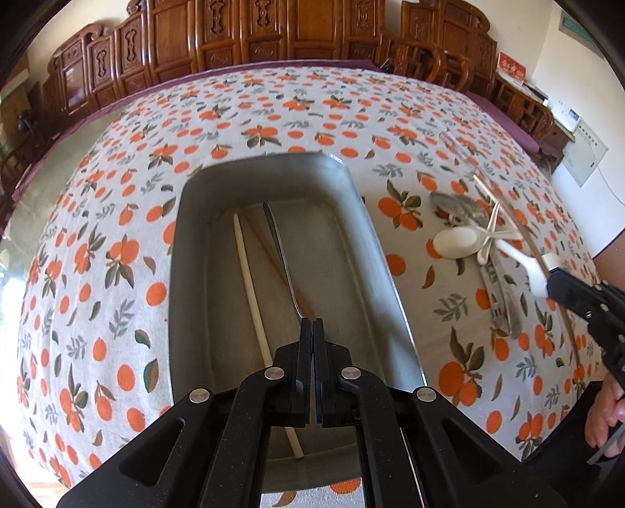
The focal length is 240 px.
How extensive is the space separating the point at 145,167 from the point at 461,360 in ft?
1.343

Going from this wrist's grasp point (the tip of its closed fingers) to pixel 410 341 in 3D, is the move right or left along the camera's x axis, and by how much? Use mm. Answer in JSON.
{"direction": "right", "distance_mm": 50}

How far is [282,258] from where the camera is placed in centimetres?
18.6

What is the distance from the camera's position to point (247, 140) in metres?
0.267

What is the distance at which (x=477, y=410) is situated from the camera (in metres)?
0.132

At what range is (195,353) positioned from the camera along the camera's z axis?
12.7 centimetres

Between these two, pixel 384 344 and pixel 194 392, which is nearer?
pixel 194 392

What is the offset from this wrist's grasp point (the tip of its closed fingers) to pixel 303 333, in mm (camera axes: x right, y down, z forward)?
(-4, -4, -23)

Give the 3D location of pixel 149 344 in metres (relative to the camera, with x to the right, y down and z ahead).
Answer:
(-0.125, 0.061, 0.146)

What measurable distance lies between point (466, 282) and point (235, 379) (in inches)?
8.10

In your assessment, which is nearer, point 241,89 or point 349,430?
point 349,430

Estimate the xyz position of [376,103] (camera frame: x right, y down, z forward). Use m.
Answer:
(0.115, -0.290, 0.347)

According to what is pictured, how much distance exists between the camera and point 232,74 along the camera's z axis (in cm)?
42.7

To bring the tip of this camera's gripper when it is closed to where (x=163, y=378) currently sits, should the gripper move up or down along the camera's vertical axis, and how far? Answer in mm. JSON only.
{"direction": "down", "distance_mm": 47}

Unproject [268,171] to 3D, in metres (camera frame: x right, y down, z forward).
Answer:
(-0.035, -0.075, 0.179)

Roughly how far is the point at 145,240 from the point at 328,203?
178 millimetres

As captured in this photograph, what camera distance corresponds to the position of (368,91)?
38.0cm

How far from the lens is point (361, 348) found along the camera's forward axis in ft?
0.515

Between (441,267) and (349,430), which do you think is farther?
(441,267)

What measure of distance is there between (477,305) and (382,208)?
12.9 centimetres

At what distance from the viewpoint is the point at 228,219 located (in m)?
0.200

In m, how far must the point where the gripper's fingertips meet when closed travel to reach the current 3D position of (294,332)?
0.033

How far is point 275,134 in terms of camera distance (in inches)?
10.79

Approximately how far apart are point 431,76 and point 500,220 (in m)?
0.671

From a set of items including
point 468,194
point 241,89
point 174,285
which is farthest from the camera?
point 241,89

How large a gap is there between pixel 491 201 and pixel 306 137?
261mm

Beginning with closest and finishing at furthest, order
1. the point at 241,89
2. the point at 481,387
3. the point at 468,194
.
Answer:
the point at 481,387
the point at 468,194
the point at 241,89
